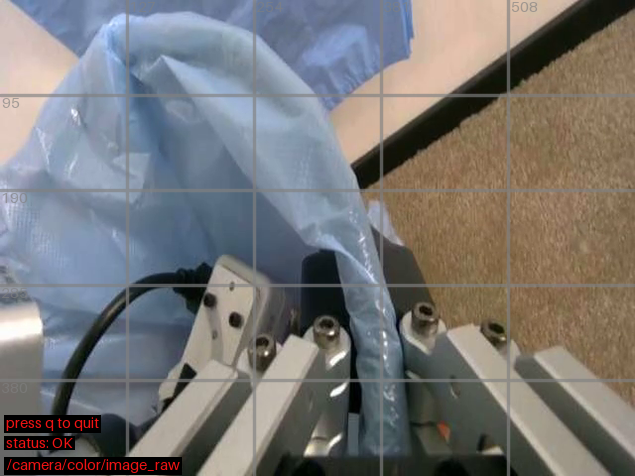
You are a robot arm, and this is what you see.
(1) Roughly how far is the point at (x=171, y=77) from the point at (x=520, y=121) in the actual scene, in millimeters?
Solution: 488
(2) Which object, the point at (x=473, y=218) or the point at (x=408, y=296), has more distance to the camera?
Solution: point at (x=473, y=218)
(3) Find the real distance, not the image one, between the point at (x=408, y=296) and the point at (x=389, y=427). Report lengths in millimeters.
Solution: 29
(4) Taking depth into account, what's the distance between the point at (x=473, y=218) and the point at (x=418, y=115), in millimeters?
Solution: 143
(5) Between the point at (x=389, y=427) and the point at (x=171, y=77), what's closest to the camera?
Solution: point at (x=389, y=427)
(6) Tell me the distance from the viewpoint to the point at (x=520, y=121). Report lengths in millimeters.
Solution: 452
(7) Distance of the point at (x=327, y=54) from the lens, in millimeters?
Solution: 359
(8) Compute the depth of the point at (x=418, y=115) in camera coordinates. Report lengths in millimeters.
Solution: 489
